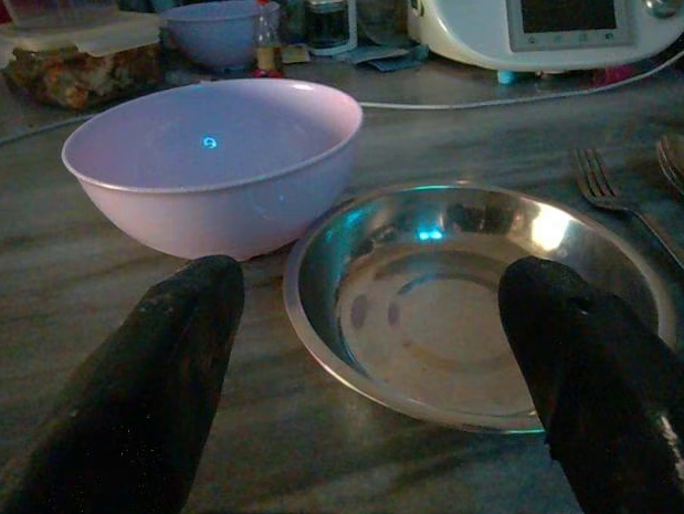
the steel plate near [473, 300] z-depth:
199 mm
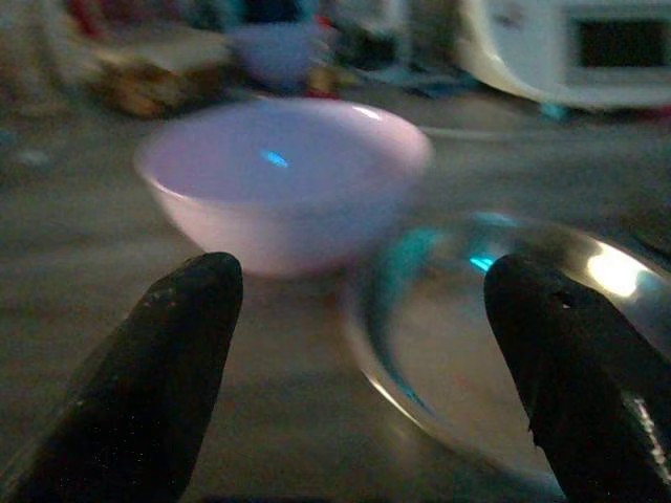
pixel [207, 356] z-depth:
79 mm
